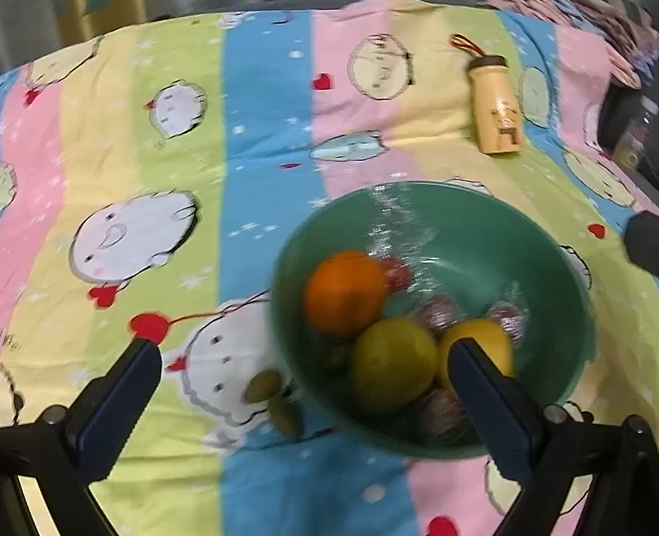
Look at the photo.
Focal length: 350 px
Query: how far the spot at pixel (253, 96) from the spot at pixel (249, 217)
Report lengths in millimetres. Answer in JSON.
Result: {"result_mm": 173}
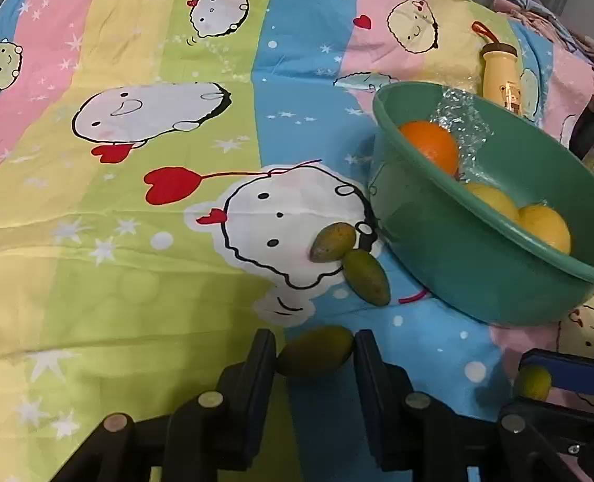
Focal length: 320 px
Query: how far the spot at pixel (330, 334) from the spot at pixel (295, 438)
Report lengths in millimetres. Answer in JSON.
Result: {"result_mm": 46}
